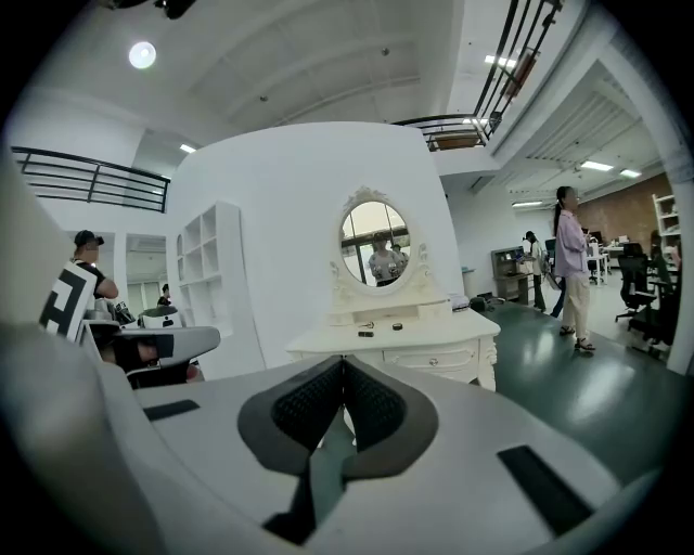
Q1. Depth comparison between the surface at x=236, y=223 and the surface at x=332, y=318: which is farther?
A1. surface at x=236, y=223

